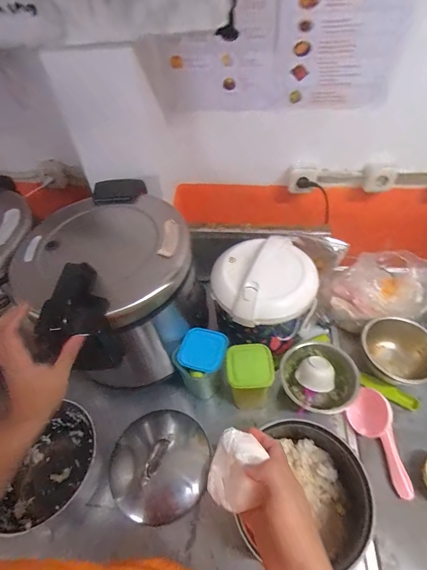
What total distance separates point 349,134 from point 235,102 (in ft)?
1.17

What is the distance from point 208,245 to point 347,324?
1.417ft

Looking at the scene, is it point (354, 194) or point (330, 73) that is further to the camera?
point (354, 194)

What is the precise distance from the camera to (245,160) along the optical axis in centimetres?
103.6

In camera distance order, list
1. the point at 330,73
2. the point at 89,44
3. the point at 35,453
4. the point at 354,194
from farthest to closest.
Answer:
1. the point at 354,194
2. the point at 330,73
3. the point at 35,453
4. the point at 89,44

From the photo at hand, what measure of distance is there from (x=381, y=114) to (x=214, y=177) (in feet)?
1.77

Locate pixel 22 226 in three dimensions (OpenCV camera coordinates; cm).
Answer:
(-41.6, -12.7, 68.2)

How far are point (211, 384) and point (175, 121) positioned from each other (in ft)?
2.55

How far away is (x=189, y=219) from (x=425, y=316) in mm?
795

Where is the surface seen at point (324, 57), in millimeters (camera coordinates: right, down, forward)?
(280, -573, 788)

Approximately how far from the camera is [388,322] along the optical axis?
78.5 cm

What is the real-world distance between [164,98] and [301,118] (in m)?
0.39

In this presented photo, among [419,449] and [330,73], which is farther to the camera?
[330,73]

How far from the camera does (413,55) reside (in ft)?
2.62

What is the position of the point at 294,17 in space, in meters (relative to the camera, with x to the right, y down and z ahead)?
(0.191, -0.632, 0.738)

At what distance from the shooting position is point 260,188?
1045 millimetres

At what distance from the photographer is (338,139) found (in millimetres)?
951

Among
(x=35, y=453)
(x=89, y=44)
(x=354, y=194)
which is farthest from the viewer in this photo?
(x=354, y=194)

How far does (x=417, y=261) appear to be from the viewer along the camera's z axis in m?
0.87

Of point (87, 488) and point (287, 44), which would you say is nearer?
point (87, 488)

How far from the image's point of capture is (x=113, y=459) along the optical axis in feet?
2.32

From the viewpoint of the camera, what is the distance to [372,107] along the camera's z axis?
35.12 inches

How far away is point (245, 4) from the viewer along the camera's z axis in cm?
68.9
